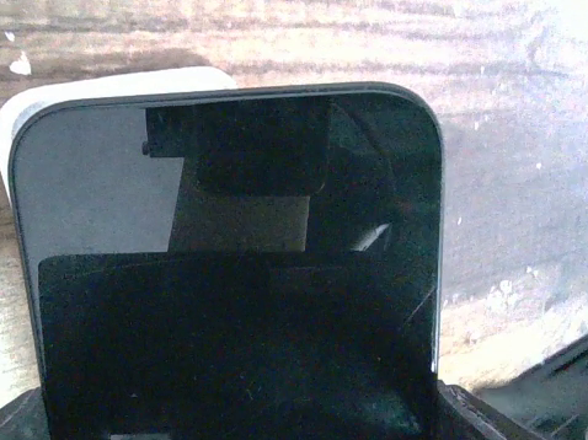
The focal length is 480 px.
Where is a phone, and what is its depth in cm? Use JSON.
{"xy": [231, 248], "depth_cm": 8.3}
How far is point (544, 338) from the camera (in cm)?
33.6
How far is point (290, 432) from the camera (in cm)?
8.7
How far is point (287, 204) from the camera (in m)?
0.08
